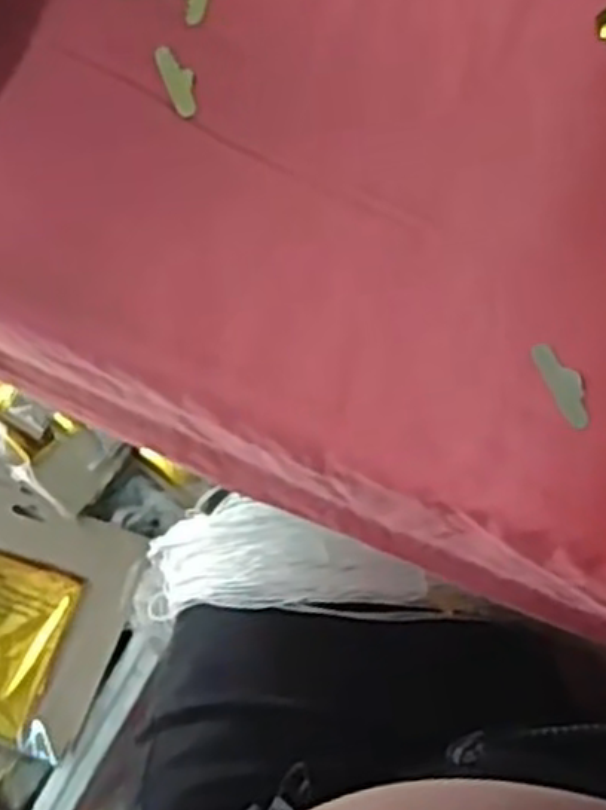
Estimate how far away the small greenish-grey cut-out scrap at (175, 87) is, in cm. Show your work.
Edges: (163, 45), (192, 119)
Physical size: about 2.5 cm
Size in the image = sqrt((192 - 163)^2 + (119 - 45)^2) = 79 px
Focal length: about 1030 px
Depth = focal length * physical size / size in the image = 1030 * 2.5 / 79 = 32.6 cm
